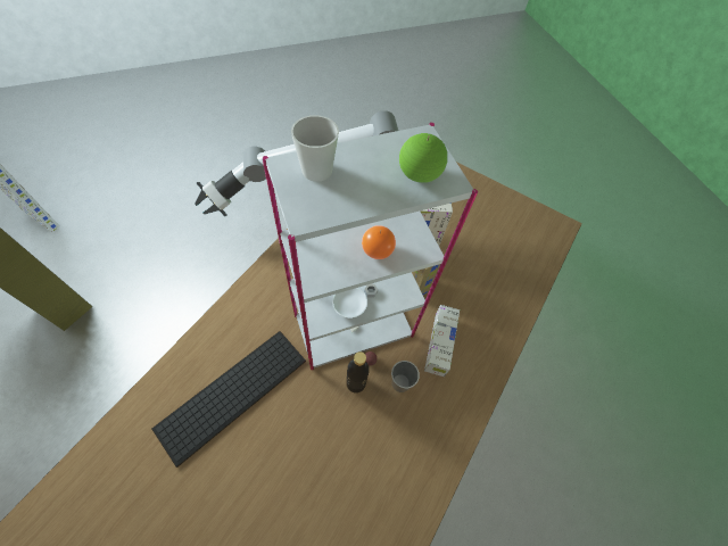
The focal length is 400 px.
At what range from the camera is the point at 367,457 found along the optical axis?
1112mm

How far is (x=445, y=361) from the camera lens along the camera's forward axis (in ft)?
3.910

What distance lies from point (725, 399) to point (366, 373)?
1.937 meters

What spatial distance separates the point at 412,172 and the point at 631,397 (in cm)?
186.2

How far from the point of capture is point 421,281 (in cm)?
125.8

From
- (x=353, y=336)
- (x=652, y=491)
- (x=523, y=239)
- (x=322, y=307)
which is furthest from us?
(x=652, y=491)

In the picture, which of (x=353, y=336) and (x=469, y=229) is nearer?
(x=353, y=336)

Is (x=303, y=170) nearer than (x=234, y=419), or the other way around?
(x=303, y=170)

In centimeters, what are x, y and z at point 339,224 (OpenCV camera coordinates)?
(-4.0, -7.9, 66.1)

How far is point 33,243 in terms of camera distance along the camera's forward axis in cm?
212.4

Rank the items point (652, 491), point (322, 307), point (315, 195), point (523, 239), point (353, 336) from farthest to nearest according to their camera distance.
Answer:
point (652, 491)
point (523, 239)
point (353, 336)
point (322, 307)
point (315, 195)

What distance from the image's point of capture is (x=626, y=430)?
71.74 inches

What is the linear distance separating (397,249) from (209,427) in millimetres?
721

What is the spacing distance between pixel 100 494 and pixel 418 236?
103.2 centimetres

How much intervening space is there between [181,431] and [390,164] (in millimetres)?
910

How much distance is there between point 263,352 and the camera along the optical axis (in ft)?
4.030

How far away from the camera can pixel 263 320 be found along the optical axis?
1.299 meters

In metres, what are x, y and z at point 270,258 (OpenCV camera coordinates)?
(-0.330, -0.050, 1.419)

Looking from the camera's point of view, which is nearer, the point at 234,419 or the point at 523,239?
the point at 234,419

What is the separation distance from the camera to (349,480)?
3.545 feet

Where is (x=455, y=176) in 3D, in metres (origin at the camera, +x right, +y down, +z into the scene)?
(0.166, -0.174, 0.732)

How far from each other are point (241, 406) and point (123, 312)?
3.855 ft

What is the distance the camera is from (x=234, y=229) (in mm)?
2252
